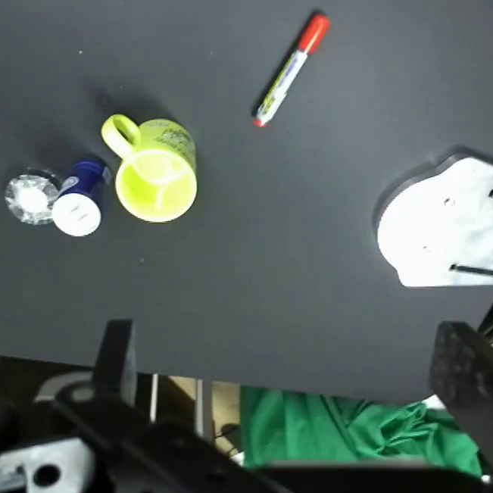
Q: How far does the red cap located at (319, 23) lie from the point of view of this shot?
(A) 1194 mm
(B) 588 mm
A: B
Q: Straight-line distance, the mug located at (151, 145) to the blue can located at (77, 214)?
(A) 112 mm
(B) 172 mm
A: A
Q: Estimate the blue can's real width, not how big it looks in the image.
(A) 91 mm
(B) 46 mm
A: B
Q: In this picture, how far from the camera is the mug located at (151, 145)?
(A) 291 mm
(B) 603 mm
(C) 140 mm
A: B
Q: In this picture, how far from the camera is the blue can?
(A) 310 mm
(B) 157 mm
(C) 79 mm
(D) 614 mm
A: D
